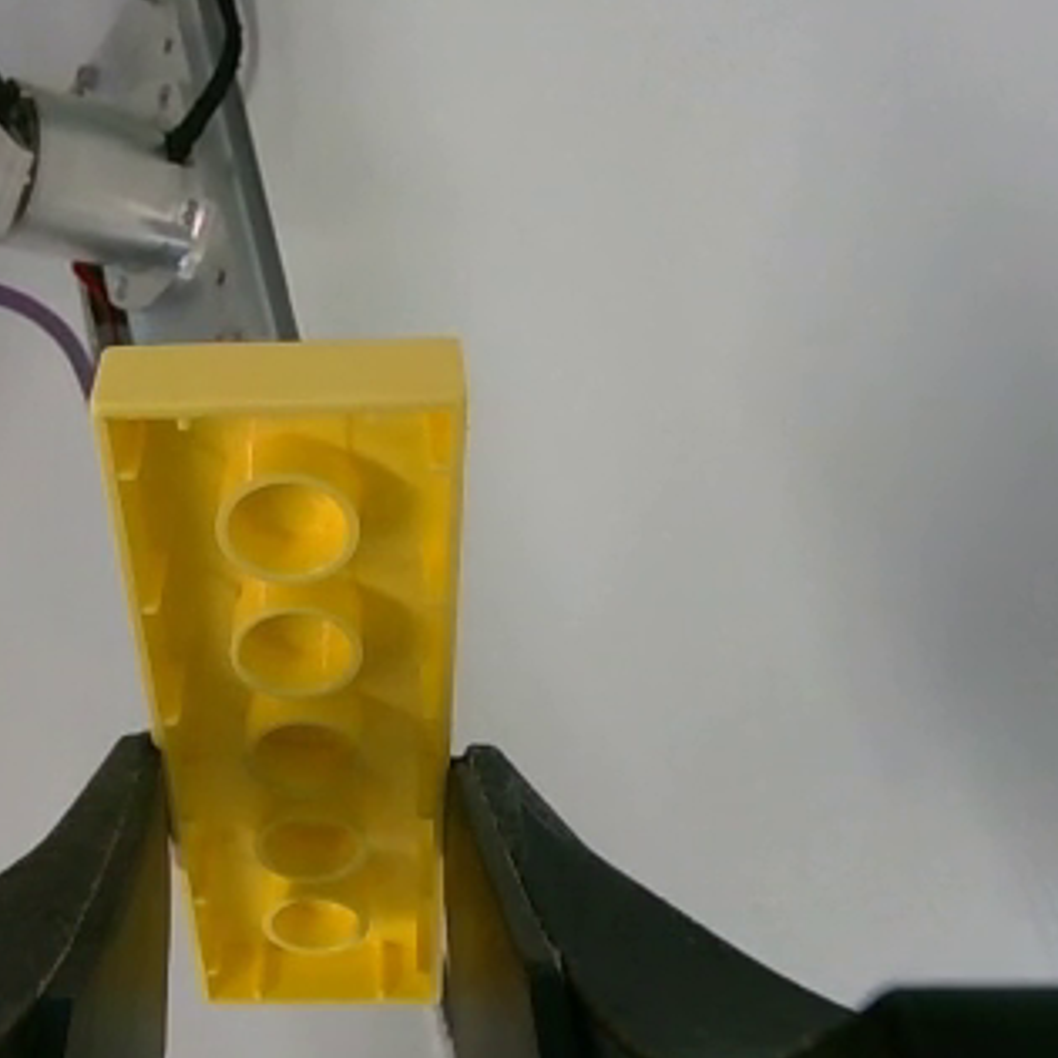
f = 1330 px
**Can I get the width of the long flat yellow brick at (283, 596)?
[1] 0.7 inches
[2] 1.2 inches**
2

